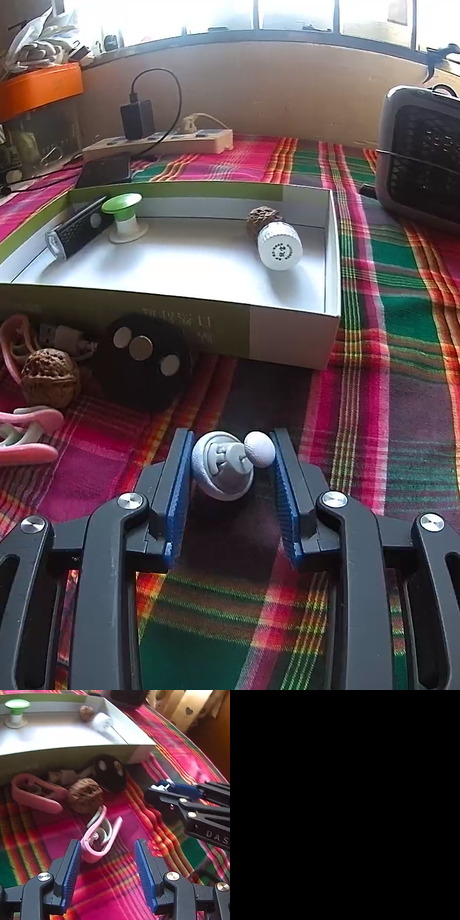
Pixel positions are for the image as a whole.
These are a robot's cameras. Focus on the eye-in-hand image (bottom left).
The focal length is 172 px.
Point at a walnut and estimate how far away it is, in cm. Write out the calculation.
Pixel: (85, 797)
Edge pixels: (73, 811), (96, 782)
Span in pixels = √((96 − 73)² + (811 − 782)²) = 37 px
True span ≈ 3.1 cm
Distance from the camera = focal length × true span / span in pixels = 172 × 3.1 / 37 = 14.4 cm
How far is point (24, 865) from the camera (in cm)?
10.7
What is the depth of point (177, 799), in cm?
16.7
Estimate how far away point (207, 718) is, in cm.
87.8
